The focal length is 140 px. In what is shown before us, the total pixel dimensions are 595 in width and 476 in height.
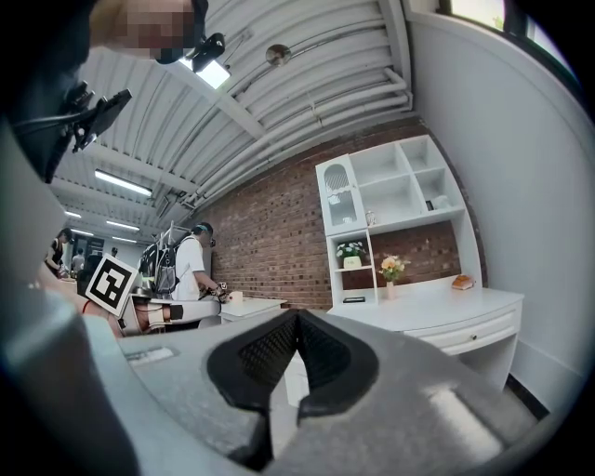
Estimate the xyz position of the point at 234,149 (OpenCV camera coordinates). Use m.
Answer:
(-0.996, -1.388, 1.867)

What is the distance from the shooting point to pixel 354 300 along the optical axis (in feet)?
2.915

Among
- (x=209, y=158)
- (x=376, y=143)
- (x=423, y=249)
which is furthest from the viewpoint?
(x=209, y=158)

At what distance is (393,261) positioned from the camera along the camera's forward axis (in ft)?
2.591

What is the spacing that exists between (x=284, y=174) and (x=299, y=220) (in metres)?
0.730

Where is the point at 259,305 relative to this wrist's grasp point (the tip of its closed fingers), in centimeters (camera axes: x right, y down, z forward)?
(-34.7, 56.0, 107.9)

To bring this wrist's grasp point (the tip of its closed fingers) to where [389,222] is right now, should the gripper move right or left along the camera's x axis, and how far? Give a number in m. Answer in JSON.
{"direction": "right", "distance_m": 0.590}

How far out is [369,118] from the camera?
3.882ft

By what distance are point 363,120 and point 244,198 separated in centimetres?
193.1

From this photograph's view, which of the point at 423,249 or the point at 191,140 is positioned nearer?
the point at 423,249

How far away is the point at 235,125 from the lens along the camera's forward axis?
1.491 metres

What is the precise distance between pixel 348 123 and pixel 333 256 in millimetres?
1488

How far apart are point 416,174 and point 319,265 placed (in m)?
1.098

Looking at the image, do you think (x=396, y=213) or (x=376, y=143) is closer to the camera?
(x=396, y=213)

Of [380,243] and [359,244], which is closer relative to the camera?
[359,244]

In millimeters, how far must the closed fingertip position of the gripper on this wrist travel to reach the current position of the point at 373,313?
743

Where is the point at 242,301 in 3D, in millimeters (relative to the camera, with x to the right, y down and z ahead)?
(-587, 660, 1332)

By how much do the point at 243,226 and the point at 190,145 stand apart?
1.562 meters

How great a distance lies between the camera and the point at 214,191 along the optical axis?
218.5cm

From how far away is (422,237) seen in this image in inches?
36.38

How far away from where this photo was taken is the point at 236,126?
1519 millimetres

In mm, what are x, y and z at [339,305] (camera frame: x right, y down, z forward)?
(280, 458, 885)

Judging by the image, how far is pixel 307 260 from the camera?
4.533 feet

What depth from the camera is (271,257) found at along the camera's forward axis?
1601 mm

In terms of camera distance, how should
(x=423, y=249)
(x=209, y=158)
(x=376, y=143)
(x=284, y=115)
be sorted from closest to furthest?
(x=423, y=249)
(x=376, y=143)
(x=284, y=115)
(x=209, y=158)

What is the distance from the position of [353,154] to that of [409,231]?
0.777 metres

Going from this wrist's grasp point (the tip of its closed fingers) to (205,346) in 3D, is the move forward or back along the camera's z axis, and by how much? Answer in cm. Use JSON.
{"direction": "back", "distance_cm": 5.8}
